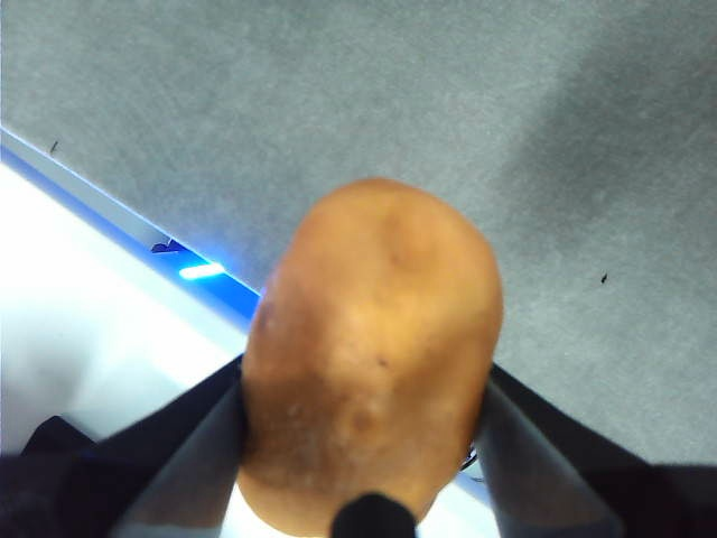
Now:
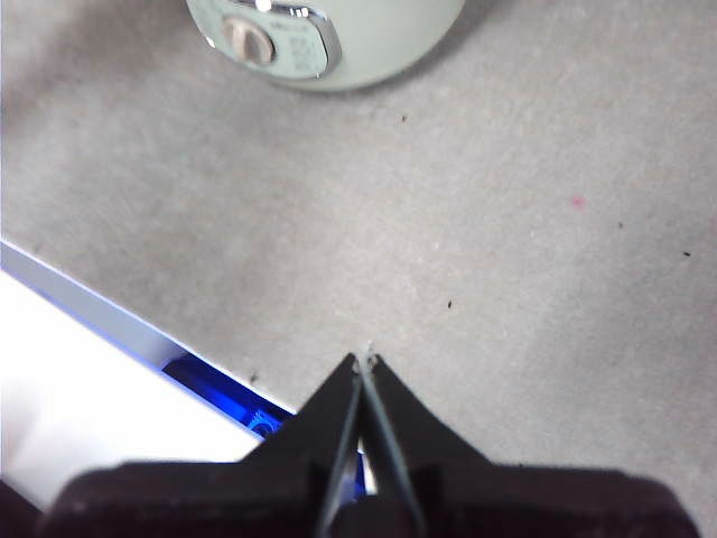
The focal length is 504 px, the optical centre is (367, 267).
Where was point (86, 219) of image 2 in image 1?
[112, 108]
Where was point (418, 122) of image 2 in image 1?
out of view
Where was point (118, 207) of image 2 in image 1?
[152, 95]
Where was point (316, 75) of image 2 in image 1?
out of view
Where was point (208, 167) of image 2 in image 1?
[277, 41]
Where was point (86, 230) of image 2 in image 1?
[114, 125]
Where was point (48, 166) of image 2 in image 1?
[48, 20]
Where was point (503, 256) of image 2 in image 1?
[690, 222]
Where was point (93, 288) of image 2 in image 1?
[134, 209]
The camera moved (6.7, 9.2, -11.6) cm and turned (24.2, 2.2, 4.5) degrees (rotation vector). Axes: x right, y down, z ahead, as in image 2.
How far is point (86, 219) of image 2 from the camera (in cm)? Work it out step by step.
In image 1: (112, 108)
Lens distortion: small
With the camera's turn undone = (112, 108) rotated by (-24.2, -2.2, -4.5) degrees = (93, 346)
Shift in y = 346 − 219 = 127 px
Pixels from centre = 346 − 267 = 79 px
Depth = (focal length × move down − pixels from centre × move ahead) ÷ shift = (504 × 9.2 − 79 × (-11.6)) ÷ 127 = (4636.8 − (-916.4)) ÷ 127 = 5553.2 ÷ 127 = 43.7 cm
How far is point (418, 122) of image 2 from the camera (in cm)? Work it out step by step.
In image 1: out of view, so can't triangulate
Depth by eye ≈ 43.4 cm
